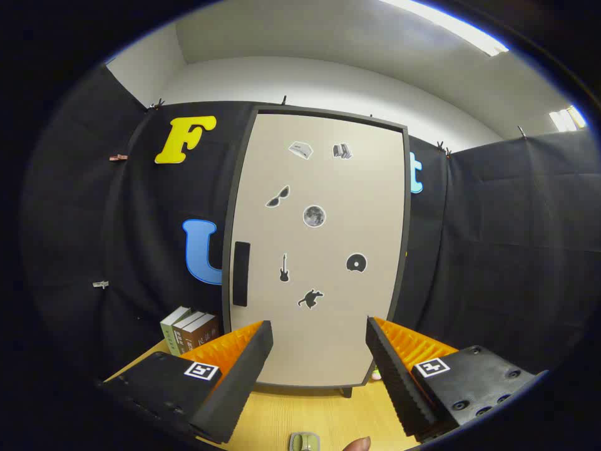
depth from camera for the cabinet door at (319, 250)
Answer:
The depth is 40.6 cm.
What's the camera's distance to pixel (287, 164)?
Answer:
It's 41.5 cm away.
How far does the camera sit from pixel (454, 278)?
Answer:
It's about 82.3 cm away.
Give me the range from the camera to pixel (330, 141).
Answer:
Its depth is about 41.5 cm.
